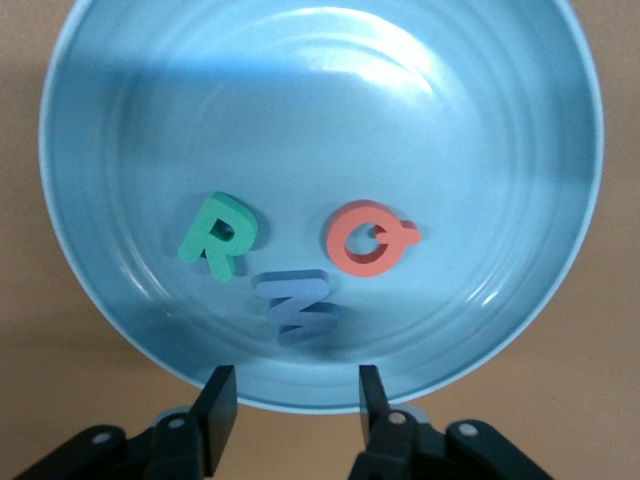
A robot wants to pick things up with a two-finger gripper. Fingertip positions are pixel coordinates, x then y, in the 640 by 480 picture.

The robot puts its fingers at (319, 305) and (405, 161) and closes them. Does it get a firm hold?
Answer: No

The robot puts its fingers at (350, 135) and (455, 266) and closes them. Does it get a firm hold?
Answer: No

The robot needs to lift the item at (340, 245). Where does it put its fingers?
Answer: [[302, 251], [439, 214]]

